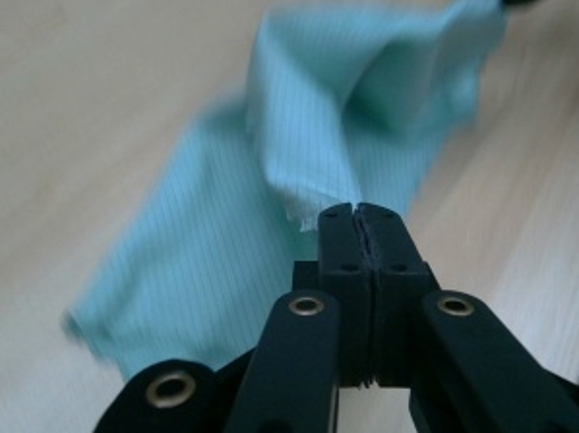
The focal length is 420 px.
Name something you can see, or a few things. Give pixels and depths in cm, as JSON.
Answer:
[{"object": "cloth", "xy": [330, 107], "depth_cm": 15.7}]

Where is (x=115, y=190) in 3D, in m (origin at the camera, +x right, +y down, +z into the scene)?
(-0.076, -0.011, 0.188)

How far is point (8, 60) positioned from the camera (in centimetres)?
22.9

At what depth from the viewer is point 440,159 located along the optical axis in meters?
0.20

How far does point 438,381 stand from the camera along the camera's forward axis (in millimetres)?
66

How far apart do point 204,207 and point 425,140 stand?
0.11 metres

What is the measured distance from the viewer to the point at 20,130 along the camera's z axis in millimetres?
205

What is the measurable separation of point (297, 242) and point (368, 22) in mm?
90

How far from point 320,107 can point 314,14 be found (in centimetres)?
3.7

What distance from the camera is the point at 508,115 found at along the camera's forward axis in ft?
0.72

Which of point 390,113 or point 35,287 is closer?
point 35,287

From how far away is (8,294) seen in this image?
16.2cm

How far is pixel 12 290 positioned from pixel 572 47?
32.6cm

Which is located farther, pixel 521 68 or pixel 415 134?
pixel 521 68

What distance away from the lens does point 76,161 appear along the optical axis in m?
0.20

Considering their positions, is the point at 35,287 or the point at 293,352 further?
the point at 35,287

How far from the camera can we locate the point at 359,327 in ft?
0.26

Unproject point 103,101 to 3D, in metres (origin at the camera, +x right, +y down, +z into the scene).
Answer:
(-0.093, -0.058, 0.216)
